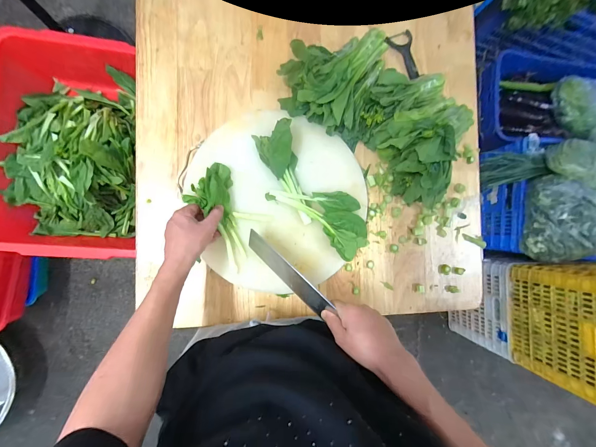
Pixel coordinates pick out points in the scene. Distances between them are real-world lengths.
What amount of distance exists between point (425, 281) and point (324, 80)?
489mm

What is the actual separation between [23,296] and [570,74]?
2663 mm

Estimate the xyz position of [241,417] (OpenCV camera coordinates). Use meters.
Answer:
(-0.063, 0.217, 0.298)

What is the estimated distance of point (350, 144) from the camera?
1.950 feet

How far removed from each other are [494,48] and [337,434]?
166.9 cm

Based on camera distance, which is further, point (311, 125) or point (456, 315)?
point (456, 315)

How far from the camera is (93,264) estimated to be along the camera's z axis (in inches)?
47.23

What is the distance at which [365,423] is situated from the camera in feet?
0.86

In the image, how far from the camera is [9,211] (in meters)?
0.71

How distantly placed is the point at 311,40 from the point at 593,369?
48.80 inches

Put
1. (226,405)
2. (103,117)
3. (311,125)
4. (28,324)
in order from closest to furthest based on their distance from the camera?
(226,405)
(311,125)
(103,117)
(28,324)

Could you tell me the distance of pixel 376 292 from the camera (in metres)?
0.60

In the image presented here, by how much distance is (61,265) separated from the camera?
3.838ft

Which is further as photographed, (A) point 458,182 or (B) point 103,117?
(B) point 103,117

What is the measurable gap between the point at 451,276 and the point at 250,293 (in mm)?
465

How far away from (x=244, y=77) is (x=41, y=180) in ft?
1.94

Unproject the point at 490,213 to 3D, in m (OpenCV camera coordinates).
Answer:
(0.882, -0.046, 1.220)

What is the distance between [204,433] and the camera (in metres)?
0.29

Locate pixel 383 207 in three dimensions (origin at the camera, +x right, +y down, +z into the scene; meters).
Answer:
(0.193, -0.036, 0.603)

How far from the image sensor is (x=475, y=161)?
646 millimetres

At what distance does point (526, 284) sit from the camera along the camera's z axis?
101.8cm

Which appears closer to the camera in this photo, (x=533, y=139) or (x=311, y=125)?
(x=311, y=125)

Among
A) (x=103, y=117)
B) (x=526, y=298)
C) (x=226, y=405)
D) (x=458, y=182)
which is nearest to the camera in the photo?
(x=226, y=405)
